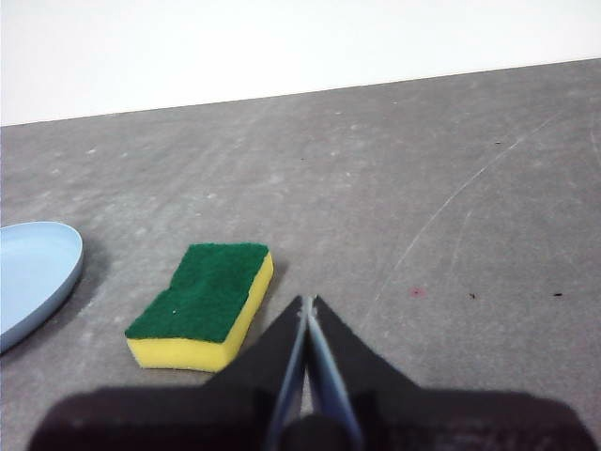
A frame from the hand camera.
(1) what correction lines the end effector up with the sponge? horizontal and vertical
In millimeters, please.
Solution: 71mm to the left, 84mm down
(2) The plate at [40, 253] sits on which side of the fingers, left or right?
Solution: left
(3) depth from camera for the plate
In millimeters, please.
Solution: 420mm
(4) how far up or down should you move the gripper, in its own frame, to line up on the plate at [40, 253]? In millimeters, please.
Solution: 106mm down
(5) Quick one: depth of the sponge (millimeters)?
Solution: 264mm
